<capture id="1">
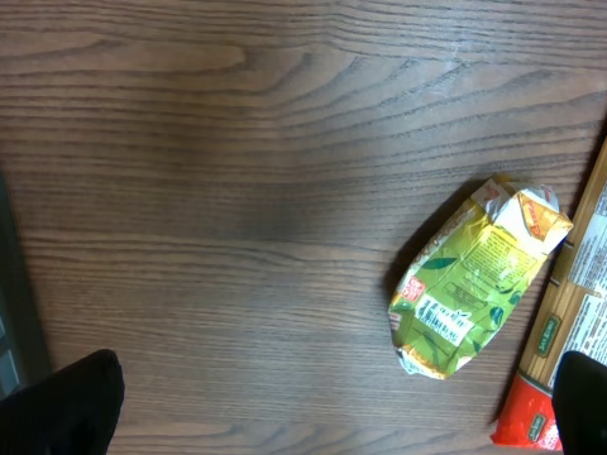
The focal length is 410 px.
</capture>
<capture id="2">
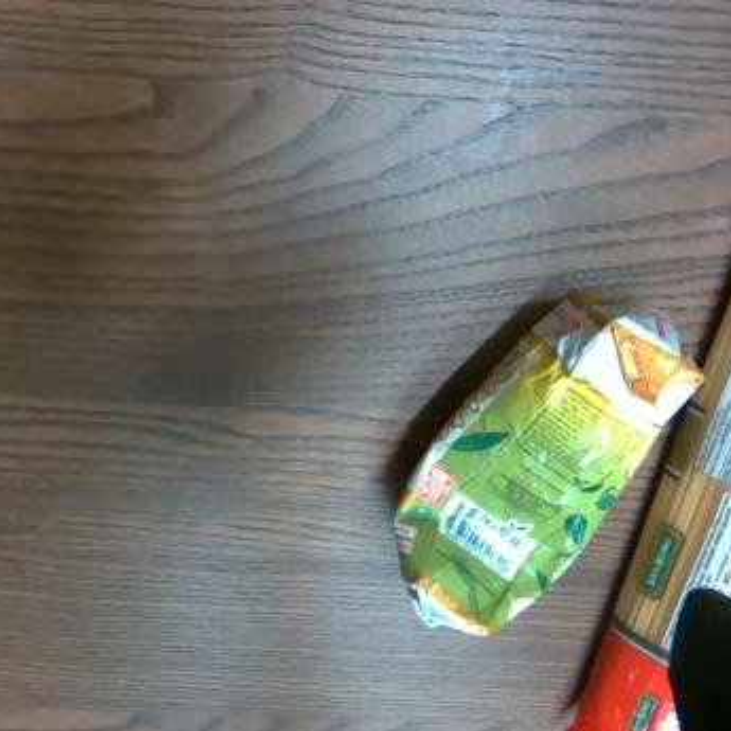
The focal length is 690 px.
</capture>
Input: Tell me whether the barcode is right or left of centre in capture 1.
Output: Right
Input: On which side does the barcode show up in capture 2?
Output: Right
